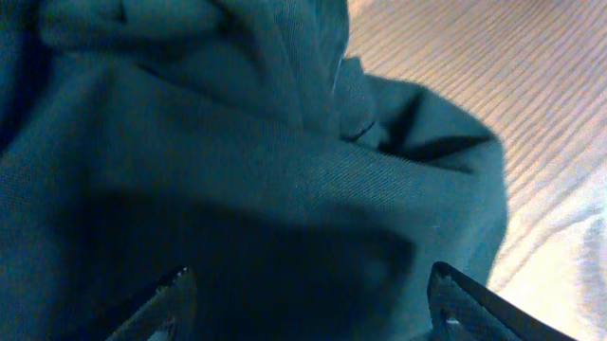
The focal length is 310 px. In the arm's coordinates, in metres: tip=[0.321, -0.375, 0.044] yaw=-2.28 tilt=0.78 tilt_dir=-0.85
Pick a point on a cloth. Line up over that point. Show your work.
Cloth: pixel (211, 151)
Where the gripper would land: (301, 279)
Offset right in the image ≈ -0.031 m
Offset up in the image ≈ 0.039 m
Image right, in the arm's axes = (cos(yaw), sin(yaw)) = (cos(-2.28), sin(-2.28)) = (-0.651, -0.759)
Image up, in the arm's axes = (-sin(yaw), cos(yaw)) = (0.759, -0.651)
Move = offset right * image right + offset up * image up = -0.031 * (-0.651, -0.759) + 0.039 * (0.759, -0.651) = (0.050, -0.002) m
New position = tip + move = (0.321, -0.375) + (0.050, -0.002) = (0.371, -0.377) m
Distance to move = sqrt(0.050^2 + (-0.002)^2) = 0.050 m
Lined up already (within 0.02 m)? 0.050 >= 0.02, so no
